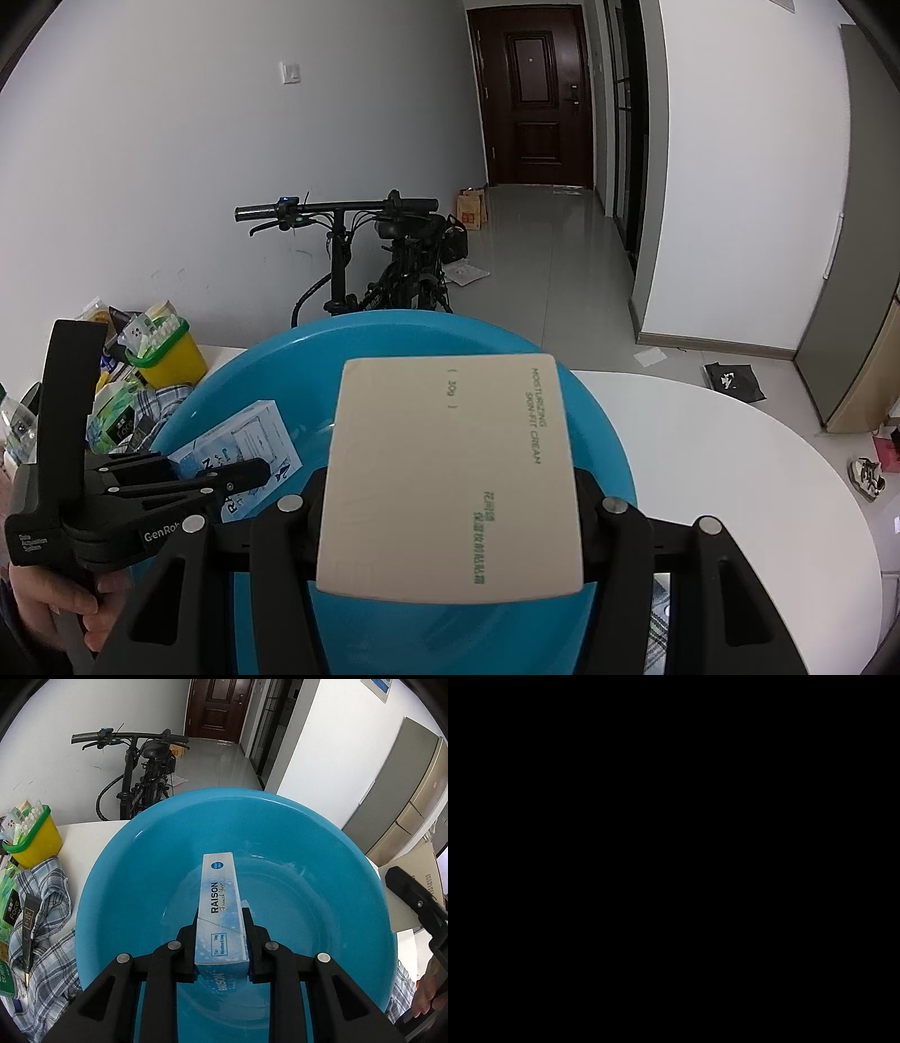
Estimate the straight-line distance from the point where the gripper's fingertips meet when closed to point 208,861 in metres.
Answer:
0.042

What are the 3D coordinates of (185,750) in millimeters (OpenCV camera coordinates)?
(-642, -1992, 2374)

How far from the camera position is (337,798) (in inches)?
50.88

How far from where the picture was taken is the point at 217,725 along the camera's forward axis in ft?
8.848

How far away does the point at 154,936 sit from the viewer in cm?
15.8

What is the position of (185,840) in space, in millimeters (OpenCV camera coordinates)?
(-45, -33, 199)

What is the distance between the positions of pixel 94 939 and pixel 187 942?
0.072 meters

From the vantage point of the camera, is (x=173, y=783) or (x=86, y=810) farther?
(x=173, y=783)

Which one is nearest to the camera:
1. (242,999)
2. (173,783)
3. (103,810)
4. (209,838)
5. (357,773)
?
(242,999)

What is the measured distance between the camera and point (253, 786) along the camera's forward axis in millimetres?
1938

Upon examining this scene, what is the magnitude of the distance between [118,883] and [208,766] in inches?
95.63

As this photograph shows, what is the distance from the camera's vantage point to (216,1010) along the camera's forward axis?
140mm

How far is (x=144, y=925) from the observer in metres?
0.148

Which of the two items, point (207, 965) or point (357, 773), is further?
point (357, 773)

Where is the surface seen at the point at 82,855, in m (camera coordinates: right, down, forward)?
(-0.244, -0.021, 0.224)

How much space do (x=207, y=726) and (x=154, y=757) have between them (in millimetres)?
3047

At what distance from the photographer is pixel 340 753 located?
91.6cm

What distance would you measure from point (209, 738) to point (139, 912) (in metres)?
4.037

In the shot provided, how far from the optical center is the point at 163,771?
3.487 feet

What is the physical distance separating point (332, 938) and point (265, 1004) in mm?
137

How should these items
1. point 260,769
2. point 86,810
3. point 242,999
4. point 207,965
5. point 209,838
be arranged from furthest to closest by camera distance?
1. point 260,769
2. point 86,810
3. point 209,838
4. point 242,999
5. point 207,965

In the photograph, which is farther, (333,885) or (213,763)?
(213,763)

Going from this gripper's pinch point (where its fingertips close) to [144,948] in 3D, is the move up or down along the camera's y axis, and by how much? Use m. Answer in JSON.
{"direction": "down", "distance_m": 0.041}

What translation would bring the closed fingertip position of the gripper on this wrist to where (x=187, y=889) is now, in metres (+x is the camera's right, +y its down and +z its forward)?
(-0.045, -0.008, 0.084)

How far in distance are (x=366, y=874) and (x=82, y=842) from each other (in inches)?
18.61

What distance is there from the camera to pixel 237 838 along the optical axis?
24.2 cm

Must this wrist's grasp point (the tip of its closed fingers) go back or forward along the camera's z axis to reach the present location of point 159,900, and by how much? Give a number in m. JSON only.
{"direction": "forward", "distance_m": 0.047}
